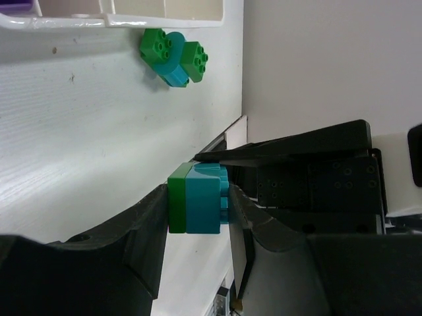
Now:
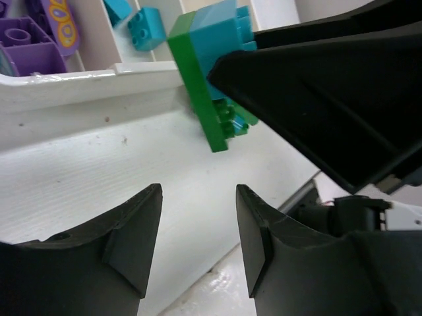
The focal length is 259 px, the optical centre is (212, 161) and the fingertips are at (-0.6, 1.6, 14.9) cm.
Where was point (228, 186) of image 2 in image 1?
[158, 135]
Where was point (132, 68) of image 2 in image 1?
[120, 21]
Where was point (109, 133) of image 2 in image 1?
[56, 68]
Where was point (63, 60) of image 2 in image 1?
out of view
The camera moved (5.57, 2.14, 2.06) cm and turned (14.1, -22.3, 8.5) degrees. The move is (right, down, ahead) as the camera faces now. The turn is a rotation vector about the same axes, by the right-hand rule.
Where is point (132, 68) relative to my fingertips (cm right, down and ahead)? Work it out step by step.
Same point in image 1: (120, 21)
Lens distortion: small
Without the rotation = (120, 21) rotated by (-14.1, 22.3, -8.5) degrees = (215, 107)
Shift in x = 215 - 132 = 83 px
Pixels from centre = 215 - 212 = 3 px
Depth = (focal length * move right - pixels from centre * move ahead) / shift = (259 * 5.57 - 3 * 2.06) / 83 = (1442.63 - 6.18) / 83 = 1436.45 / 83 = 17.3 cm
Right of the camera = (x - centre x) * depth / focal length = (132 - 212) * 17.3 / 259 = -5.3 cm
Down from the camera = (y - centre y) * depth / focal length = (68 - 161) * 17.3 / 259 = -6.2 cm
Offset = (right, down, depth) - fingertips = (-5.3, -6.2, 17.3) - (-0.6, 1.6, 14.9) = (-4.7, -7.8, 2.4) cm
Between the fingers? no
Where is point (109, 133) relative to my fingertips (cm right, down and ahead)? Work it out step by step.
Same point in image 1: (56, 68)
Lens distortion: small
Without the rotation = (56, 68) rotated by (-14.1, 22.3, -8.5) degrees = (170, 156)
Shift in x = 170 - 109 = 61 px
Pixels from centre = 170 - 212 = -42 px
Depth = (focal length * move right - pixels from centre * move ahead) / shift = (259 * 5.57 - (-42) * 2.06) / 61 = (1442.63 - (-86.52)) / 61 = 1529.15 / 61 = 25.1 cm
Right of the camera = (x - centre x) * depth / focal length = (109 - 212) * 25.1 / 259 = -10.0 cm
Down from the camera = (y - centre y) * depth / focal length = (133 - 161) * 25.1 / 259 = -2.7 cm
Offset = (right, down, depth) - fingertips = (-10.0, -2.7, 25.1) - (-0.6, 1.6, 14.9) = (-9.4, -4.3, 10.2) cm
Between the fingers? no
